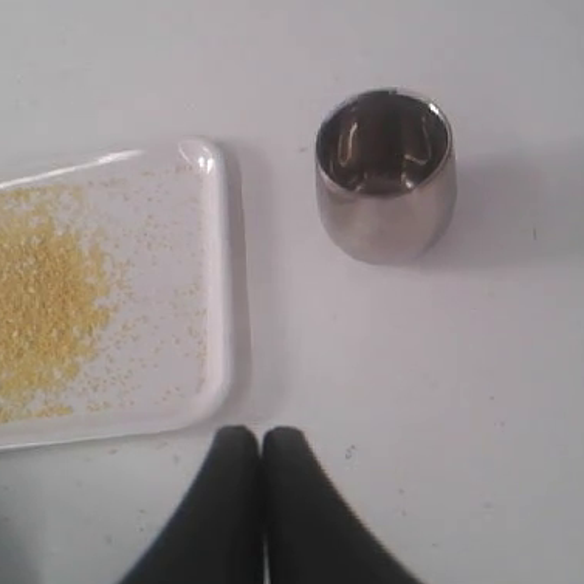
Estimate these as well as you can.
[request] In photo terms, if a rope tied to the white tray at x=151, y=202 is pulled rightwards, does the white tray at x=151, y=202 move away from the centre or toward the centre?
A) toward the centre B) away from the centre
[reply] A) toward the centre
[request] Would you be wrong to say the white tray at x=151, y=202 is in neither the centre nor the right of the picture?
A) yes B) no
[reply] B) no
